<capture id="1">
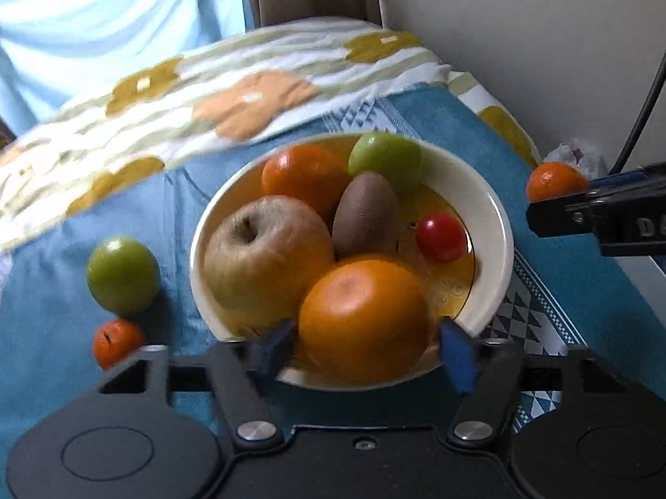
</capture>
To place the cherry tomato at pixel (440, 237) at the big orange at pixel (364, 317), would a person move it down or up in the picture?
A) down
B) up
A) down
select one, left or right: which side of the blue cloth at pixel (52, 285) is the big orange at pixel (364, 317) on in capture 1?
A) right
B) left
A) right
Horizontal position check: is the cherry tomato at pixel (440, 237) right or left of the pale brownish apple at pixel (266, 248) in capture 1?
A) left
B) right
B) right
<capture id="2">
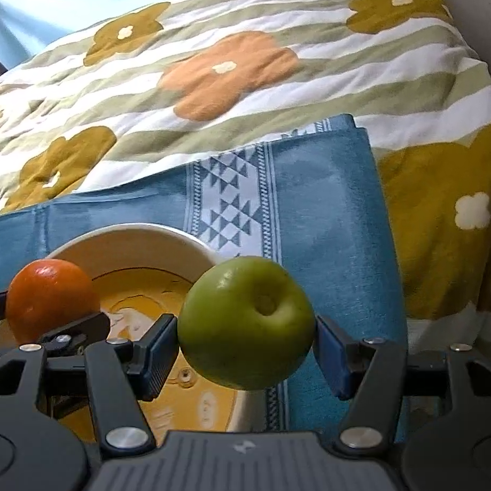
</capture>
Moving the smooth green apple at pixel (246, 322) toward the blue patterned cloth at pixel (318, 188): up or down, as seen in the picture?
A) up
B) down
A) up
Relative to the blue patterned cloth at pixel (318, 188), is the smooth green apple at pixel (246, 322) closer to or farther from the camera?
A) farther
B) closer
B) closer
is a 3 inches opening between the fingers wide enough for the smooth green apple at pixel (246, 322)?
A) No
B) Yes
B) Yes
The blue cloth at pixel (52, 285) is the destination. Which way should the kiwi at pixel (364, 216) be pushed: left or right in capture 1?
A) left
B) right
A) left
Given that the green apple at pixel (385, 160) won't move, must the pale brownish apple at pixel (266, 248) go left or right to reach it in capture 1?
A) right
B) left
A) right
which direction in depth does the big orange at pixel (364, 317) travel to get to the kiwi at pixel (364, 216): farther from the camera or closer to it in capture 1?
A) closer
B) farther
B) farther
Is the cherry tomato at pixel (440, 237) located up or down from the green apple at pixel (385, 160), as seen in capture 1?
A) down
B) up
A) down
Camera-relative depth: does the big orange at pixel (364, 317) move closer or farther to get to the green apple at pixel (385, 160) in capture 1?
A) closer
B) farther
B) farther
